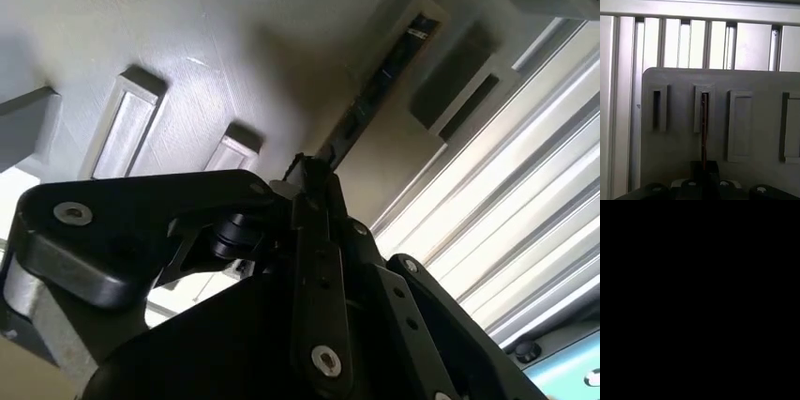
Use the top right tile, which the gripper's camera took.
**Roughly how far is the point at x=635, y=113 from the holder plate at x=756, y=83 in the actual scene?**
~106 millimetres

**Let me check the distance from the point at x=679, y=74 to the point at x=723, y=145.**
~69 millimetres

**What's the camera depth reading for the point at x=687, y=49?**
~188 millimetres

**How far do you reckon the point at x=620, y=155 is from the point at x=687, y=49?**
~111 millimetres

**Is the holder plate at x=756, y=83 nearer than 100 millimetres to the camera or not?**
No

